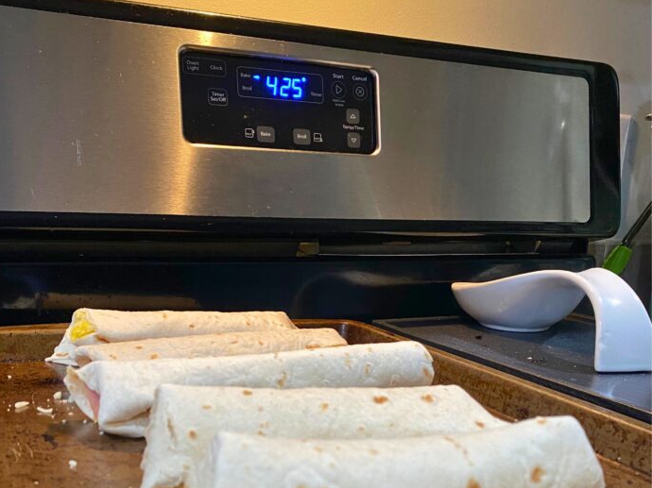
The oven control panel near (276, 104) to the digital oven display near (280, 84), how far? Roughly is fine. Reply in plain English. Close to 2 cm.
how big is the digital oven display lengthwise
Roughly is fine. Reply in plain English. Estimated 9 cm.
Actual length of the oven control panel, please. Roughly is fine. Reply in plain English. Somewhere around 20 cm.
